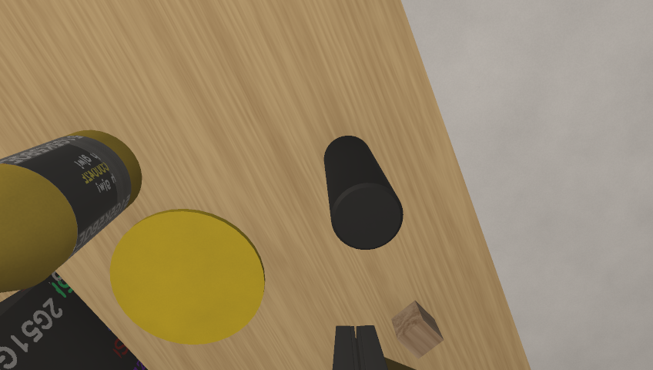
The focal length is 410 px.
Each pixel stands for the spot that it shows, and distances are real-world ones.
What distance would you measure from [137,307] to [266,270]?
8.4 centimetres

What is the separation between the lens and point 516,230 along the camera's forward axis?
253 mm

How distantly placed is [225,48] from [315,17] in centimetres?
4.9

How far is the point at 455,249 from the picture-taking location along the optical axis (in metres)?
0.255

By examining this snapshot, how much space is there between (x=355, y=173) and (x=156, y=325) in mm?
181

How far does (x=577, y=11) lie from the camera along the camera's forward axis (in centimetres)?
21.4

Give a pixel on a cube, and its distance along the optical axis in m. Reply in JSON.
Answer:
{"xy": [416, 330], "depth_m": 0.249}

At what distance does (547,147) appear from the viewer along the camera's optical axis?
0.777ft

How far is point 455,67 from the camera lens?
8.69 inches

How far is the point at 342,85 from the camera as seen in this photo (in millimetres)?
221

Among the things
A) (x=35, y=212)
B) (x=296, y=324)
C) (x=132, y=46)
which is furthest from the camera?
(x=296, y=324)

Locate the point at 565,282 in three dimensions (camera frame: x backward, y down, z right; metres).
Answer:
(-0.266, 0.063, 0.155)

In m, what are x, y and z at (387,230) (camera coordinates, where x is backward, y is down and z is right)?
(-0.154, 0.017, 0.023)

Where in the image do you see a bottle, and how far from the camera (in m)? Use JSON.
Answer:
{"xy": [60, 202], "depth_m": 0.161}

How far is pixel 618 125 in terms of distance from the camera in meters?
0.234

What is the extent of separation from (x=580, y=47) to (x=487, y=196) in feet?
0.306

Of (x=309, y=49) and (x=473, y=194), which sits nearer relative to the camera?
(x=309, y=49)

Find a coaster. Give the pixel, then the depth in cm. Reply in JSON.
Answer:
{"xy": [187, 277], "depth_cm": 25.0}

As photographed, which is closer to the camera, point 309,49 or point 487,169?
point 309,49

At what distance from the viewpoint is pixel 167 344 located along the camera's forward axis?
27.0 cm

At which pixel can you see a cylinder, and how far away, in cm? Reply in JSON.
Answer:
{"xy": [359, 196], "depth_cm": 14.9}
